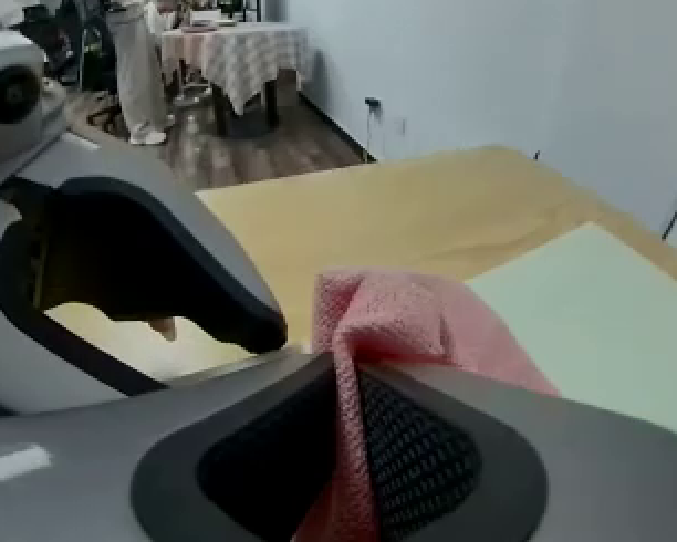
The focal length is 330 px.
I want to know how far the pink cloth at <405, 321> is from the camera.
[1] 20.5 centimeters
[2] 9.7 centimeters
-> 2
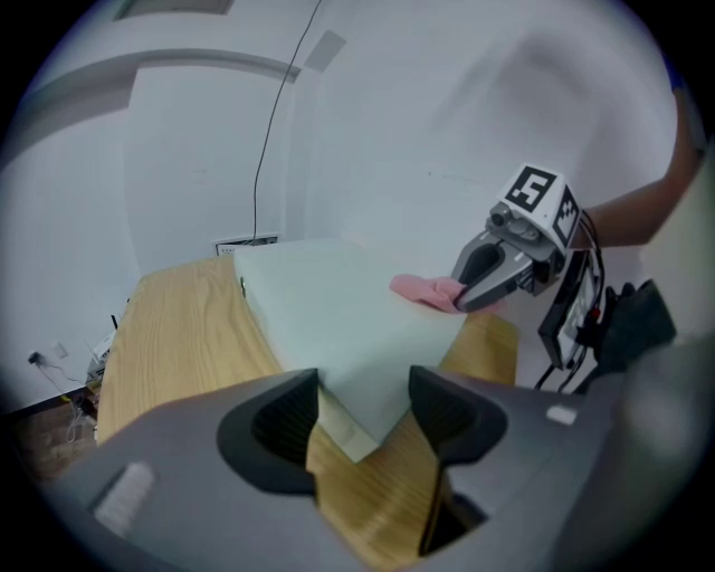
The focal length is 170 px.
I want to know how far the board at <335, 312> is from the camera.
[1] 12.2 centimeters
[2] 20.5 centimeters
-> 1
